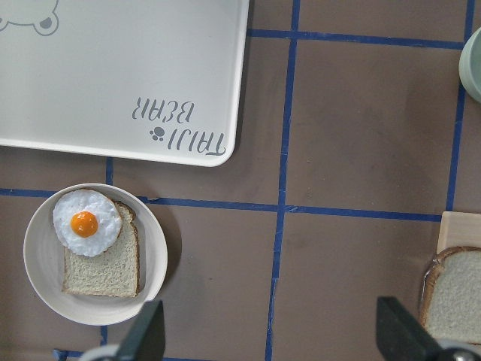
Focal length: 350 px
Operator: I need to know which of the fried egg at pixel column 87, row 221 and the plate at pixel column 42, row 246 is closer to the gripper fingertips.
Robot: The fried egg is the closer one.
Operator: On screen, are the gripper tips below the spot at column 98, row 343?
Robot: No.
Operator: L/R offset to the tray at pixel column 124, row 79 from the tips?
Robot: Roughly 17.3 centimeters to the left for the tray at pixel column 124, row 79.
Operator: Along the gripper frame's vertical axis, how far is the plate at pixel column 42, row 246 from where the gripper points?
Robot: The up/down move of the end effector in its own frame that lines it up with the plate at pixel column 42, row 246 is 7.1 centimeters down.
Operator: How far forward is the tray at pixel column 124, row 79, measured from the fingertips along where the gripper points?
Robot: The tray at pixel column 124, row 79 is 33.5 centimeters ahead.
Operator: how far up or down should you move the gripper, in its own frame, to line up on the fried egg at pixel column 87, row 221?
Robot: The gripper's vertical error to the fried egg at pixel column 87, row 221, expressed in its own frame, is 3.0 centimeters down.
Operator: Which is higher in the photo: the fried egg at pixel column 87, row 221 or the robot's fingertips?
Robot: The fried egg at pixel column 87, row 221 is higher in the photo.
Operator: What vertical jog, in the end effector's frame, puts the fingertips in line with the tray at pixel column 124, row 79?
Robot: 15.9 centimeters up in the wrist view.
